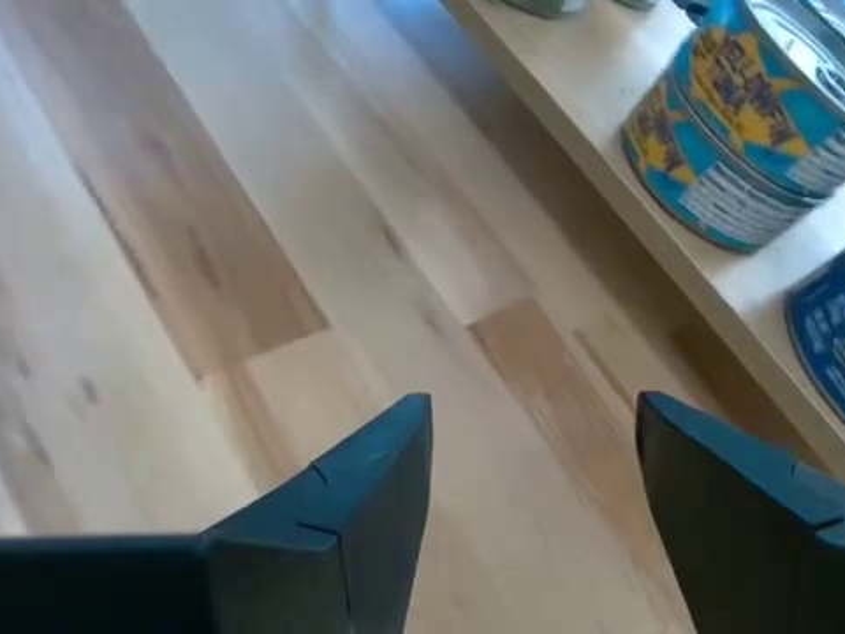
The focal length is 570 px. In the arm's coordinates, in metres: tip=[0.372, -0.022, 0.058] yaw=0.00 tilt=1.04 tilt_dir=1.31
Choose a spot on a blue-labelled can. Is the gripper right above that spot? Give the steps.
Blue-labelled can: pixel (710, 191)
Where the gripper would land: (420, 519)
Gap right in the image: about 0.084 m
Gap up in the image: about 0.115 m
Image right, in the arm's axes = (cos(yaw), sin(yaw)) = (cos(0.00), sin(0.00)) = (1.000, 0.000)
Image up, in the arm's axes = (-sin(yaw), cos(yaw)) = (0.000, 1.000)
Move = gap right * image right + gap up * image up = 0.084 * (1.000, 0.000) + 0.115 * (0.000, 1.000) = (0.084, 0.115) m
Target = tip + move = (0.372, -0.022) + (0.084, 0.115) = (0.456, 0.093) m
Length of the move = sqrt(0.084^2 + 0.115^2) = 0.142 m
Lined up (within 0.02 m)? 0.142 >= 0.02, so no
